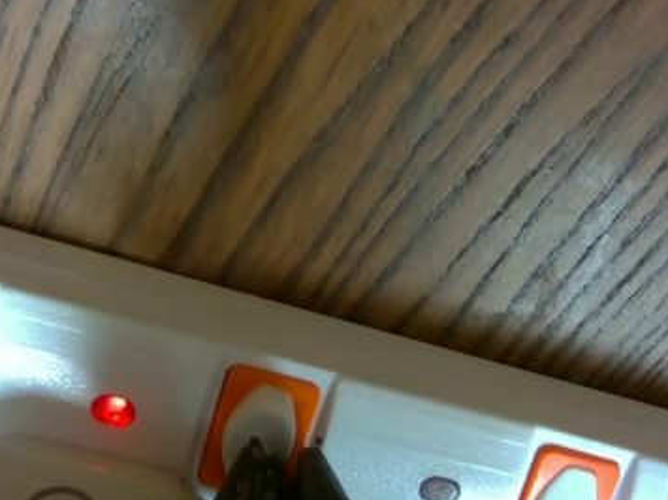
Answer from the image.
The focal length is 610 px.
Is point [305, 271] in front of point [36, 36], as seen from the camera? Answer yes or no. No
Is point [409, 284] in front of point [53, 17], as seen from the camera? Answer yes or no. No
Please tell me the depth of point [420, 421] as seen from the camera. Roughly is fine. 0.10 m
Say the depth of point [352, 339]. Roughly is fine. 0.11 m
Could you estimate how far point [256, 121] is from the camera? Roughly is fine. 0.10 m
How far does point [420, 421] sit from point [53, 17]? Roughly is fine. 0.08 m
